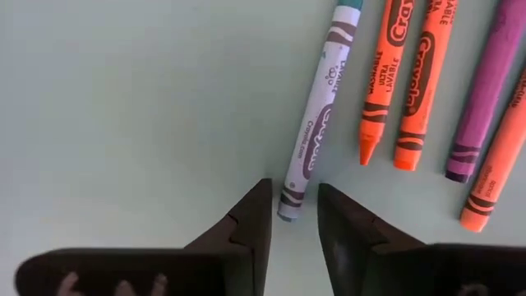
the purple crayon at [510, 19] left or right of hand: Right
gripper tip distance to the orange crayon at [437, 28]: 0.075 metres
